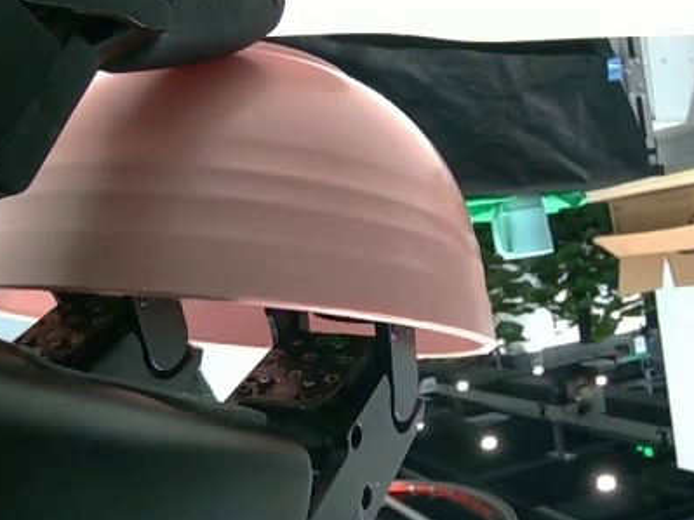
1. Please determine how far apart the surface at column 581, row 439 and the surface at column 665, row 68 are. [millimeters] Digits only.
3613
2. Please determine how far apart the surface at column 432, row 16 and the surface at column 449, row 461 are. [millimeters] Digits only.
4835
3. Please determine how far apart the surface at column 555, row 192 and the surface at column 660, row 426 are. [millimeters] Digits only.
4051
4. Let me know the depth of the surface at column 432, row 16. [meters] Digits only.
0.536
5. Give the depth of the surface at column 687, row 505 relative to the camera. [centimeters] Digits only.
425.2
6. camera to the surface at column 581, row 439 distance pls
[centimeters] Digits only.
486.0
